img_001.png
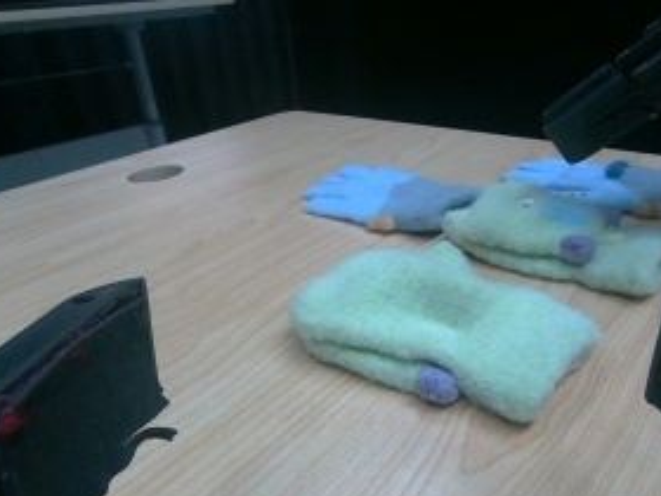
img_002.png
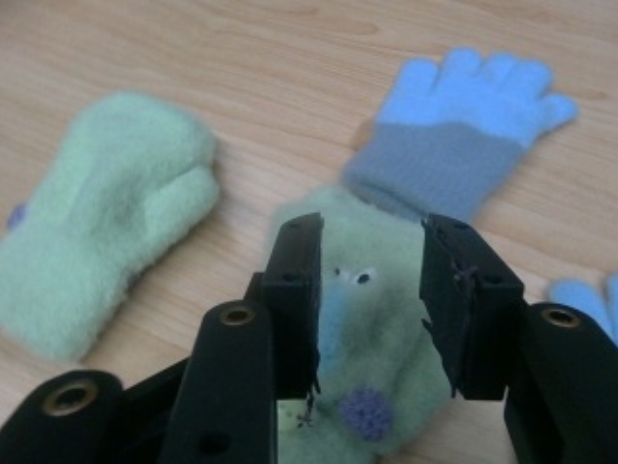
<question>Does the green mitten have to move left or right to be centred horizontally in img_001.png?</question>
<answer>left</answer>
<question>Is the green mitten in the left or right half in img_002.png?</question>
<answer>left</answer>
